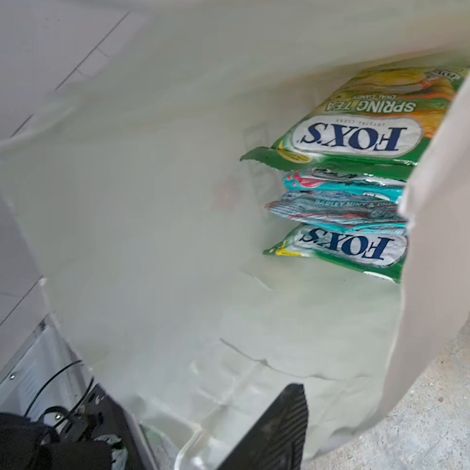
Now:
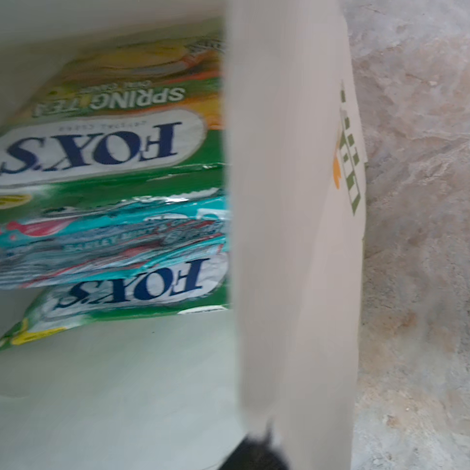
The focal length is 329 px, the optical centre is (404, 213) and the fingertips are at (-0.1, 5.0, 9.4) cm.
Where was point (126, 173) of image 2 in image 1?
[363, 156]
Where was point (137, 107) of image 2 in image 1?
[382, 112]
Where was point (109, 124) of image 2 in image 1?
[363, 121]
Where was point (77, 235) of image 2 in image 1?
[324, 194]
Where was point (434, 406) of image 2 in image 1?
out of view
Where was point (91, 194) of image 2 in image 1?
[341, 165]
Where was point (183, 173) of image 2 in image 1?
[397, 165]
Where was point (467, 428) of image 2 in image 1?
out of view
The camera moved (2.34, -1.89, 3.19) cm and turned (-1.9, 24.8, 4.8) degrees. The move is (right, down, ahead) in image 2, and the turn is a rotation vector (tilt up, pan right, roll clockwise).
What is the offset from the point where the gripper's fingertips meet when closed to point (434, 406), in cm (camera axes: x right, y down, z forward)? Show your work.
Match in image 1: out of view, so can't triangulate
Depth by eye ≈ 22.6 cm
Right of the camera ≈ 2.1 cm
Down from the camera ≈ 12.3 cm
Offset = (right, down, depth) − fingertips = (2.1, 12.3, 22.6) − (-0.1, 5.0, 9.4) = (2.2, 7.3, 13.2) cm
Between the fingers? no
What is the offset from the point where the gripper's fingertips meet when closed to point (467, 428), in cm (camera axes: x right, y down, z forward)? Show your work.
Match in image 1: out of view, so can't triangulate
Depth by eye ≈ 22.1 cm
Right of the camera ≈ 4.3 cm
Down from the camera ≈ 13.4 cm
Offset = (right, down, depth) − fingertips = (4.3, 13.4, 22.1) − (-0.1, 5.0, 9.4) = (4.4, 8.4, 12.7) cm
Between the fingers? no
